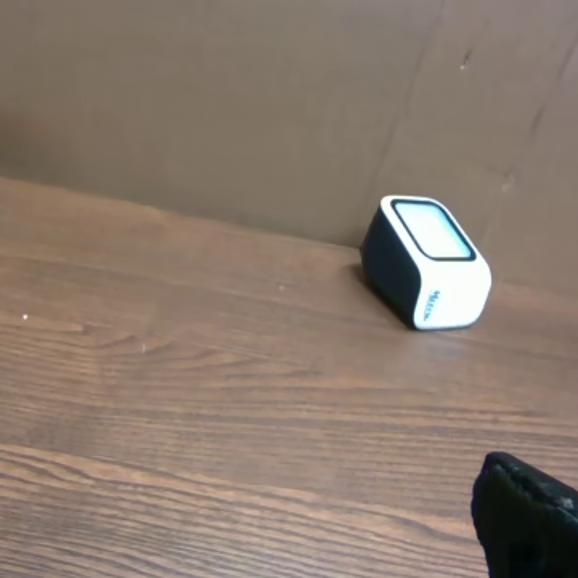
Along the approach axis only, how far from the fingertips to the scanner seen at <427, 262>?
36.8 cm ahead.
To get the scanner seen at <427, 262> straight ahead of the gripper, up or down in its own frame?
Shift down.
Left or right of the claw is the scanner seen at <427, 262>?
Right for the scanner seen at <427, 262>.
